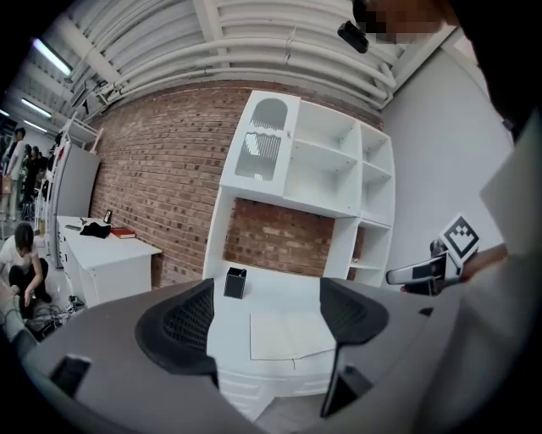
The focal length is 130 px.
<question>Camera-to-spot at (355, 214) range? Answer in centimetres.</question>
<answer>It's about 59.2 cm away.</answer>
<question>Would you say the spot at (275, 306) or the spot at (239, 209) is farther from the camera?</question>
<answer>The spot at (239, 209) is the farther one.</answer>
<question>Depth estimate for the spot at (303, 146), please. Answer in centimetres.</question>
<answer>Maybe 63.2 cm.</answer>
